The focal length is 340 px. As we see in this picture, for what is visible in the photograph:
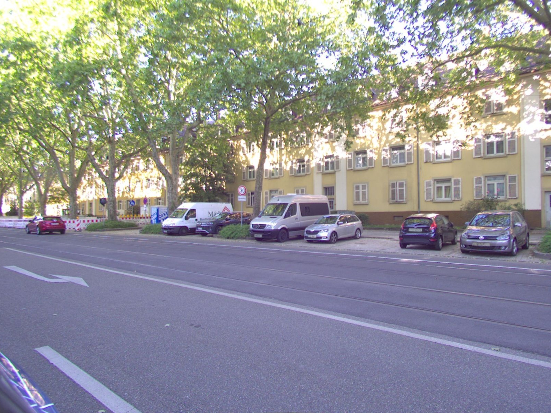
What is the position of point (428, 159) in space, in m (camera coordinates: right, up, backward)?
(11.85, 3.57, -26.08)

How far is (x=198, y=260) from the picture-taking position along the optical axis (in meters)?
11.0

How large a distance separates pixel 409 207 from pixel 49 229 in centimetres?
2754

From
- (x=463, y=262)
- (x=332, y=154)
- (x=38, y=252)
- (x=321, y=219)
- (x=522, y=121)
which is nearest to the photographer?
(x=463, y=262)

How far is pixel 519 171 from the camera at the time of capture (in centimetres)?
2220

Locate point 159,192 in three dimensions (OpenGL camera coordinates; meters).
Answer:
(-16.62, 1.91, -50.47)

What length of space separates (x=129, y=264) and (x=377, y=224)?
22.5 m

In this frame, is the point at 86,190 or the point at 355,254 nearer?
the point at 355,254

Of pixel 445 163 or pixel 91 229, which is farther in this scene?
pixel 91 229

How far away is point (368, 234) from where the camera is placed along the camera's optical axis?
22.1 metres

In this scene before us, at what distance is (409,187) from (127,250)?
21259 millimetres

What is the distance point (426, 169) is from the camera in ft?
86.0

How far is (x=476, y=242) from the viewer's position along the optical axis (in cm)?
1181

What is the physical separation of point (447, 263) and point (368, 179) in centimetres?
2075

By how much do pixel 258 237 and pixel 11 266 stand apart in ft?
35.1

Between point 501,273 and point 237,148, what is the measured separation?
115 feet

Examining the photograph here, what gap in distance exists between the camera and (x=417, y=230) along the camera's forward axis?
1381 centimetres

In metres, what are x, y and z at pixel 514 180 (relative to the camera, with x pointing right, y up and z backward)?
(16.03, 1.69, -22.32)

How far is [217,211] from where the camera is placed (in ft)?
88.2

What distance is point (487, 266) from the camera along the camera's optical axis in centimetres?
863

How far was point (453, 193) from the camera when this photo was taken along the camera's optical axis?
24.9m

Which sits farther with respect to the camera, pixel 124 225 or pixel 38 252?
pixel 124 225

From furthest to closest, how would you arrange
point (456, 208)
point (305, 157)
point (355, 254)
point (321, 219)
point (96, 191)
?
point (96, 191)
point (305, 157)
point (456, 208)
point (321, 219)
point (355, 254)
